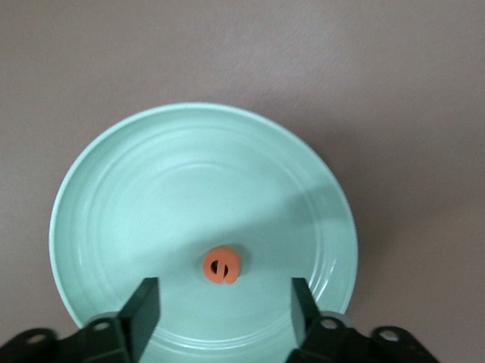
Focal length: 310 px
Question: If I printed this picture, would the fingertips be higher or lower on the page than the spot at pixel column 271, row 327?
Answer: The fingertips are higher in the picture.

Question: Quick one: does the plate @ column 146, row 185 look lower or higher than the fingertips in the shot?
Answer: In the shot, the plate @ column 146, row 185 appears higher than the fingertips.

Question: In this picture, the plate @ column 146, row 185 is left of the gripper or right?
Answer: Confirmed: left.

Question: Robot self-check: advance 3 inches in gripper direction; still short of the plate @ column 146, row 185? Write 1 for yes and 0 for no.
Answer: 0

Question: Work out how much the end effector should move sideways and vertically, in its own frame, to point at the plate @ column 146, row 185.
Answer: It's 2.2 inches to the left and 2.0 inches up.

